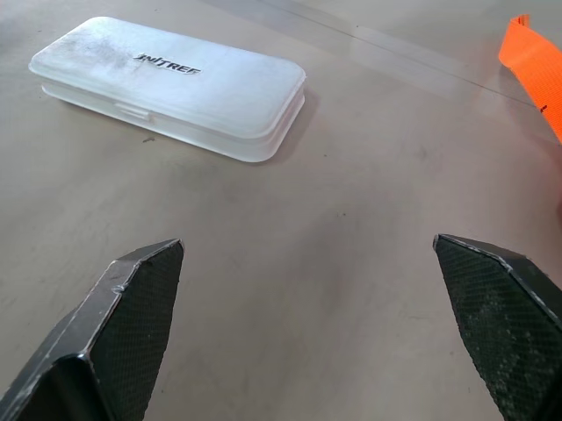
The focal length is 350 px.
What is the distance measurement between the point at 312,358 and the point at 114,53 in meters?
0.205

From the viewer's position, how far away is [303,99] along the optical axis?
221 millimetres

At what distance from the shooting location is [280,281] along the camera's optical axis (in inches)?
5.92

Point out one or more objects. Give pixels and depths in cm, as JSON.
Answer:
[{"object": "white box", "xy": [172, 85], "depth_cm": 19.5}]

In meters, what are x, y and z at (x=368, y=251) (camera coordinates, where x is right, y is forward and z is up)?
(0.043, 0.160, -0.019)

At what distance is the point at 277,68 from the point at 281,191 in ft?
0.259

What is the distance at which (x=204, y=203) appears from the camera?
176 mm

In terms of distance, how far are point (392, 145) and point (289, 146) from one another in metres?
0.061

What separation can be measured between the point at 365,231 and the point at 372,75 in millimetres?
134

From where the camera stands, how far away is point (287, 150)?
200 mm

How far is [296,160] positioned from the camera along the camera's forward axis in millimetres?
195

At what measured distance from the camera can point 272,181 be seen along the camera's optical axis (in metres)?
0.186

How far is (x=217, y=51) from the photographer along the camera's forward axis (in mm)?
215

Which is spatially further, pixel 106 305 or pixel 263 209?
pixel 263 209

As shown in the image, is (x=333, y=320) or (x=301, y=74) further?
(x=301, y=74)

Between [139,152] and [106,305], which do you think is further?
[139,152]

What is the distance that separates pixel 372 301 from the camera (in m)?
0.146

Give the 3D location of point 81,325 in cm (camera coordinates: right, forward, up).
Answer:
(-3.4, 6.1, -2.0)
